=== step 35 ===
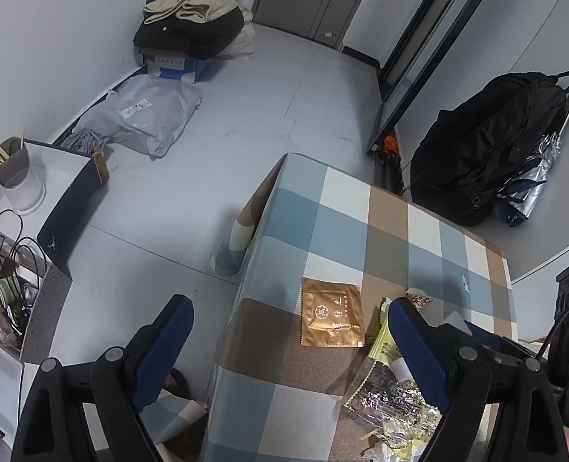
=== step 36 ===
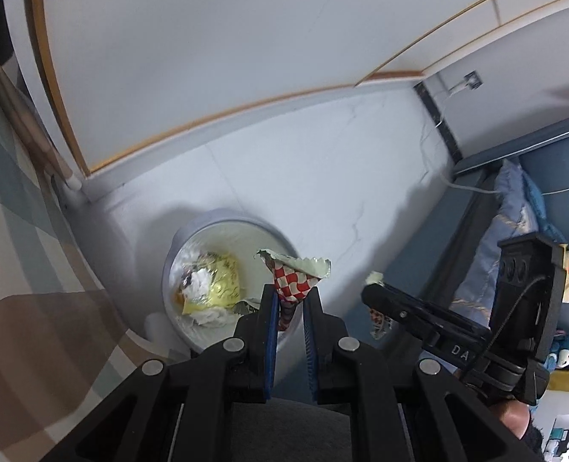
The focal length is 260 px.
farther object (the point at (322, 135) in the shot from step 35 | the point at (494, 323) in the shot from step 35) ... the point at (322, 135) in the shot from step 35
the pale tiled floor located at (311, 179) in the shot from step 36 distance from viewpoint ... 72.1cm
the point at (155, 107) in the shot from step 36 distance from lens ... 31.9cm
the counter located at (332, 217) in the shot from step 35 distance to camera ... 28.4cm
